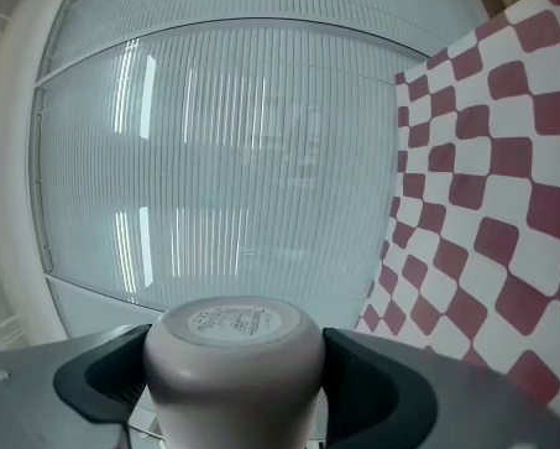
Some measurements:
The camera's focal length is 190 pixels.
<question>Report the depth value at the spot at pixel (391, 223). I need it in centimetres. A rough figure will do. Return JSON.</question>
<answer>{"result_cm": 67}</answer>
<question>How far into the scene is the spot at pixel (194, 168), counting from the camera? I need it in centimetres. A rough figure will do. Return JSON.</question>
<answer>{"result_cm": 60}</answer>
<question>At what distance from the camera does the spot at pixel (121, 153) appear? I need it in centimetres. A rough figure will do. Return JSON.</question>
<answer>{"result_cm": 56}</answer>
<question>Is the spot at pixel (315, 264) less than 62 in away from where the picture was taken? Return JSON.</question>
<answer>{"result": true}</answer>
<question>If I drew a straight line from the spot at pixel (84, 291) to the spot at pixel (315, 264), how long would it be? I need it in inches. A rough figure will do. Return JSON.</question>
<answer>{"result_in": 48}</answer>
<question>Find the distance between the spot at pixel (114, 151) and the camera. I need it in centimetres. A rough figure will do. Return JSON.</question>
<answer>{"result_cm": 56}</answer>
